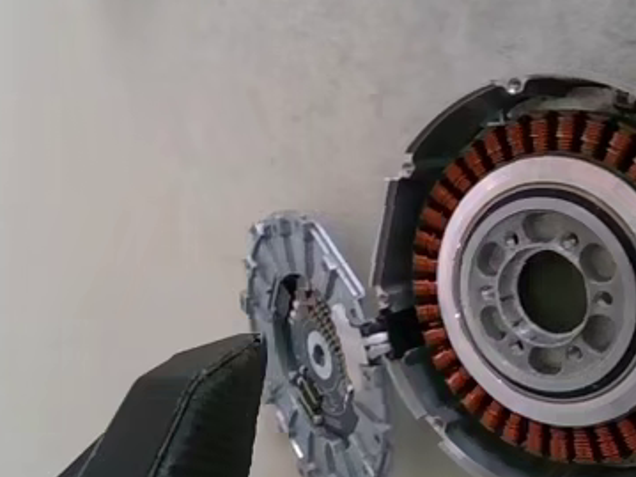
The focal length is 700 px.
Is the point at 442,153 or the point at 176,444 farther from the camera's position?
the point at 442,153

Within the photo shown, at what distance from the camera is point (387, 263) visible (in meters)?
0.166

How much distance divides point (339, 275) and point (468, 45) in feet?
0.214

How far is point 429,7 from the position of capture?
0.180 metres

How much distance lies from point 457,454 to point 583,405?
32 mm

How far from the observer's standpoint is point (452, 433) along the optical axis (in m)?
0.156

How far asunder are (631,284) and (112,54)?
0.239 m

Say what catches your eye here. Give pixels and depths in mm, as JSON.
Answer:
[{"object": "lid", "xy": [314, 382], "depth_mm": 209}, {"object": "motor housing", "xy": [573, 320], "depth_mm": 141}]

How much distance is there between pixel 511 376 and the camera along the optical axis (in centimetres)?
14.3

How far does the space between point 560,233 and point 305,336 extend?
0.311ft

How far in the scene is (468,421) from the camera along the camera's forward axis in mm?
160

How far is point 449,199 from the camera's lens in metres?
0.154

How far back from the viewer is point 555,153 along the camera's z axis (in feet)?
0.440

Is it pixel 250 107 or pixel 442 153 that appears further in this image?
pixel 250 107

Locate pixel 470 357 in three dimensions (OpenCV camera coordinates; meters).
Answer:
(0.034, 0.027, 0.152)

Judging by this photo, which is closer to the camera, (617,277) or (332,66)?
(617,277)

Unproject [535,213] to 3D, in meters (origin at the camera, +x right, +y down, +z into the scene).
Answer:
(0.044, -0.005, 0.138)

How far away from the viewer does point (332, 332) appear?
0.189 m
